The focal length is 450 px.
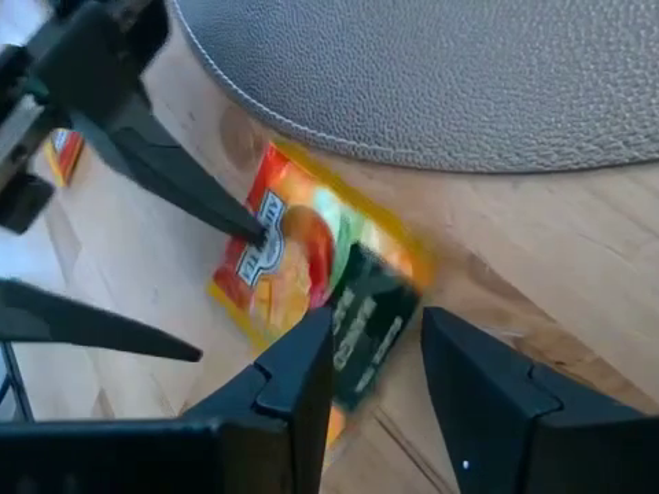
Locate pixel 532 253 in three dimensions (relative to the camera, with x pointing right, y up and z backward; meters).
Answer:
(0.043, -0.001, -0.094)

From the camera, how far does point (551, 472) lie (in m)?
0.053

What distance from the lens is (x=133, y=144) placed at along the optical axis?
0.428 ft

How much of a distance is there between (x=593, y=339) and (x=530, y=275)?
1.7cm

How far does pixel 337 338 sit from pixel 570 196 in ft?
0.234

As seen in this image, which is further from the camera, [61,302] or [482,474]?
[61,302]

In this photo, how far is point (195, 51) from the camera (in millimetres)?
183

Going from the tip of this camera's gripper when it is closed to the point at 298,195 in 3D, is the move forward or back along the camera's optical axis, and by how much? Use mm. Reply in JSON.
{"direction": "forward", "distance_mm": 31}

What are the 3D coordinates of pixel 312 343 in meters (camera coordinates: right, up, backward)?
(-0.003, -0.018, -0.082)

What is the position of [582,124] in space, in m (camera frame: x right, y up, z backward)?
(0.051, 0.025, -0.087)

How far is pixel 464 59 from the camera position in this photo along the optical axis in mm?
106

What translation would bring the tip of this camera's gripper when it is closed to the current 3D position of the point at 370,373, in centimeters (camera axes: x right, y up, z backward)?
(-0.3, -1.6, -1.2)

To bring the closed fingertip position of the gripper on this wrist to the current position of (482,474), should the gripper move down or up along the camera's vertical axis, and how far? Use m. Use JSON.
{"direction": "down", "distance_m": 0.019}

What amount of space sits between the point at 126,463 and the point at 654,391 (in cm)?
8.7

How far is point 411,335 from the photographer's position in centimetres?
11.3

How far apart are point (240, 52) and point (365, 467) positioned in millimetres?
145

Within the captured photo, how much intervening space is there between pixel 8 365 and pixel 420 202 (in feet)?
1.123

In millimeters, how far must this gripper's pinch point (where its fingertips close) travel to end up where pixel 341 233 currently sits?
31

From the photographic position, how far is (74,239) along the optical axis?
10.37 inches

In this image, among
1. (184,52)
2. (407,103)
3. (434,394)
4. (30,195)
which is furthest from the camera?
(184,52)

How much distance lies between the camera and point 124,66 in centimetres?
13.4

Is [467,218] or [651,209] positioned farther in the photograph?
[467,218]

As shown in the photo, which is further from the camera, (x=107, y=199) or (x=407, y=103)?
(x=107, y=199)

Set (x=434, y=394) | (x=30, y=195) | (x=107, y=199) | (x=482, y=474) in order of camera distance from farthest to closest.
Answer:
(x=107, y=199) > (x=30, y=195) > (x=434, y=394) > (x=482, y=474)

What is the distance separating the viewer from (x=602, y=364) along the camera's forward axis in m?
0.084

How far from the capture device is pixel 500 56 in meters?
0.100

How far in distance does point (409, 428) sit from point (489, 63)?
9.1cm
